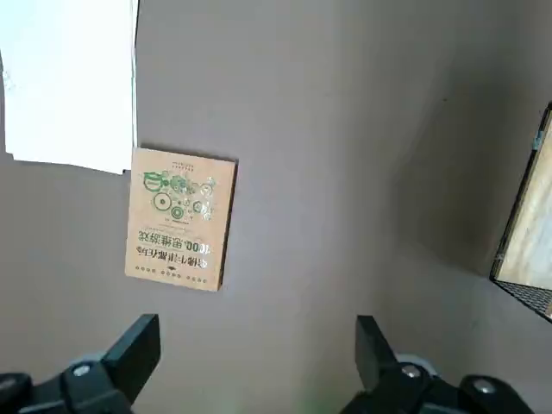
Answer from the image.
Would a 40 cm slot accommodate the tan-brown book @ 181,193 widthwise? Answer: Yes.
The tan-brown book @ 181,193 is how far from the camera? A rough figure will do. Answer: About 56 cm.
